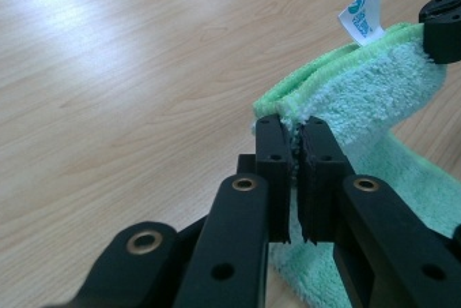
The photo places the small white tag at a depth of 0.12 m.
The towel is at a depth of 0.11 m.
